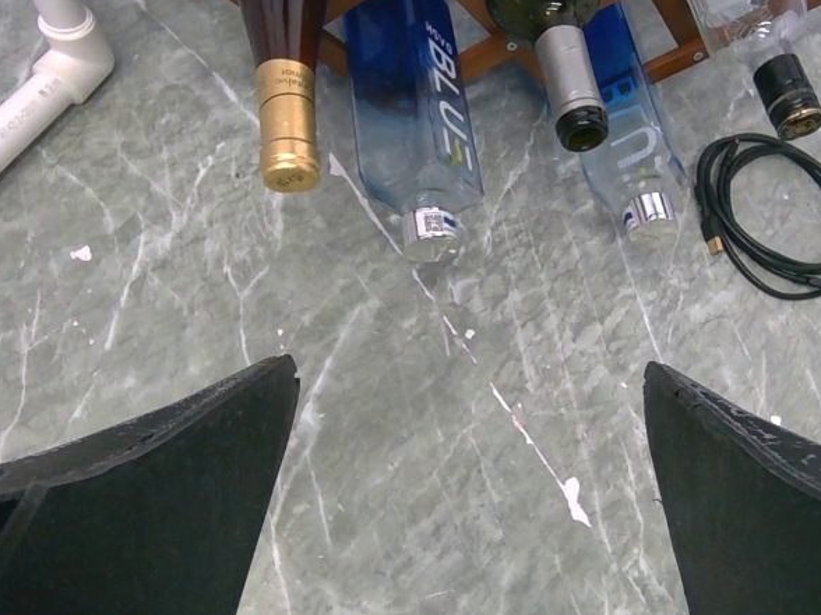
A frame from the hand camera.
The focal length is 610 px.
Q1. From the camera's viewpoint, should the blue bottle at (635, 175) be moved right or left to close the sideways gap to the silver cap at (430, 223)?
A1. left

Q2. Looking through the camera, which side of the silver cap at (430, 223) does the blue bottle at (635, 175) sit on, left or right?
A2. right

